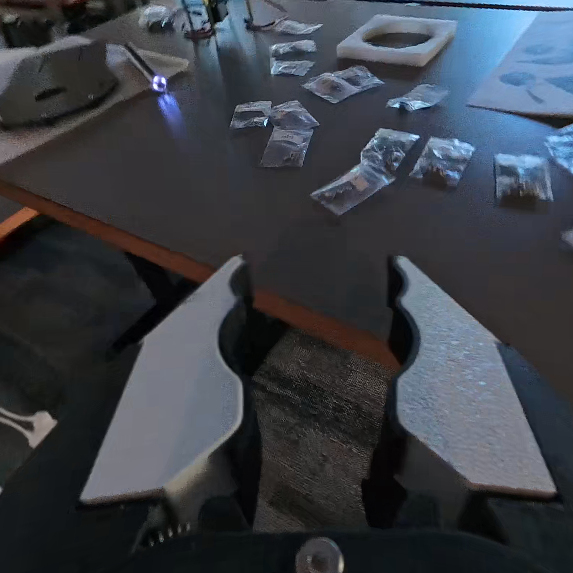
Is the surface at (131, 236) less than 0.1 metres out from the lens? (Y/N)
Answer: N
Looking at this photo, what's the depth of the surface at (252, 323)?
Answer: 1.409 metres
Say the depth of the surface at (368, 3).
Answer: 0.635 metres
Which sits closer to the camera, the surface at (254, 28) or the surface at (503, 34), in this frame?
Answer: the surface at (503, 34)
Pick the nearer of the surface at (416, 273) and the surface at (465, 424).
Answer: the surface at (465, 424)
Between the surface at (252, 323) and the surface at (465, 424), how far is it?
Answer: 1.351 metres
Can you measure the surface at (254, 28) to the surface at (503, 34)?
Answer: 0.370 metres
